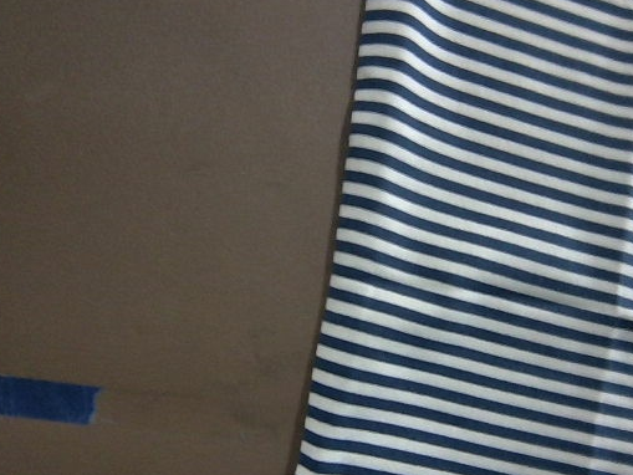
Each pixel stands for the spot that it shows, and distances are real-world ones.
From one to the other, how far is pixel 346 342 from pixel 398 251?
0.098 feet

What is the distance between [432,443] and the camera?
0.165 meters

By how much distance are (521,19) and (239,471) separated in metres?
0.155

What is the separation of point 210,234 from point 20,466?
8.0 cm

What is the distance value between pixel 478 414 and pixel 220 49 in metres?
0.127

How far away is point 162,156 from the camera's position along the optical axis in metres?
0.158

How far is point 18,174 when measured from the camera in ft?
0.502

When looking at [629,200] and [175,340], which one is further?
[629,200]

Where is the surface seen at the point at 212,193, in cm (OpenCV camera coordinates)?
(-2.9, -1.2, 15.9)

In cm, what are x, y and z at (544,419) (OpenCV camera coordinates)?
(6.7, 5.4, 17.0)

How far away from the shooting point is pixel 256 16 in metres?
0.163

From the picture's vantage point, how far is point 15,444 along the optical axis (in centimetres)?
14.9

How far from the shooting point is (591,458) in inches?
6.76

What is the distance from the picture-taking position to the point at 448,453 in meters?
0.165

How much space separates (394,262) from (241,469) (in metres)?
0.072

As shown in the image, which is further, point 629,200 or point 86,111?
point 629,200

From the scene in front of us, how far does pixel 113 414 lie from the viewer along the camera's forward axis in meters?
0.153

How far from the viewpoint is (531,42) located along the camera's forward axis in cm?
17.6

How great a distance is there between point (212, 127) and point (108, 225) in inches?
1.53

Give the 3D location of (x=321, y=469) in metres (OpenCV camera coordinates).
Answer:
(0.001, 0.065, 0.160)
